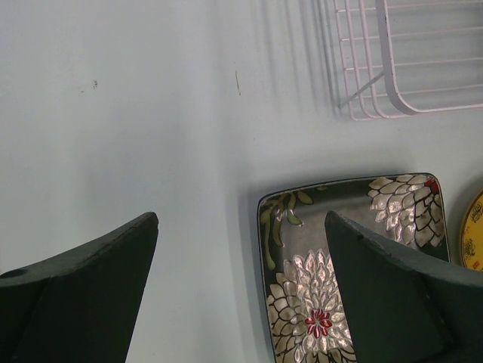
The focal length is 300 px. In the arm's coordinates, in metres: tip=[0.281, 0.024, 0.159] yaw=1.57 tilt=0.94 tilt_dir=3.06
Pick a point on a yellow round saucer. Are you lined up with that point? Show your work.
Yellow round saucer: at (472, 228)
Going straight down, the gripper lands at: (226, 209)
Error right in the image ≈ 0.276 m
Error up in the image ≈ -0.026 m
Image right, in the arm's axes = (cos(yaw), sin(yaw)) = (cos(1.57), sin(1.57)) = (0.001, 1.000)
Image up, in the arm's axes = (-sin(yaw), cos(yaw)) = (-1.000, 0.001)
Move = error right × image right + error up × image up = 0.276 × (0.001, 1.000) + (-0.026) × (-1.000, 0.001) = (0.026, 0.276) m
Goal = tip + move = (0.281, 0.024) + (0.026, 0.276) = (0.307, 0.300) m
Distance to move = √(0.026² + 0.276²) = 0.277 m
Lined up (within 0.02 m)? 0.277 ≥ 0.02, so no
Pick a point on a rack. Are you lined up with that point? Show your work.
Rack: at (411, 53)
Going straight down, the gripper lands at: (226, 209)
Error right in the image ≈ 0.209 m
Error up in the image ≈ 0.171 m
Image right, in the arm's axes = (cos(yaw), sin(yaw)) = (cos(1.57), sin(1.57)) = (0.001, 1.000)
Image up, in the arm's axes = (-sin(yaw), cos(yaw)) = (-1.000, 0.001)
Move = error right × image right + error up × image up = 0.209 × (0.001, 1.000) + 0.171 × (-1.000, 0.001) = (-0.171, 0.209) m
Goal = tip + move = (0.281, 0.024) + (-0.171, 0.209) = (0.110, 0.233) m
Distance to move = √((-0.171)² + 0.209²) = 0.270 m
Lined up (within 0.02 m)? 0.270 ≥ 0.02, so no
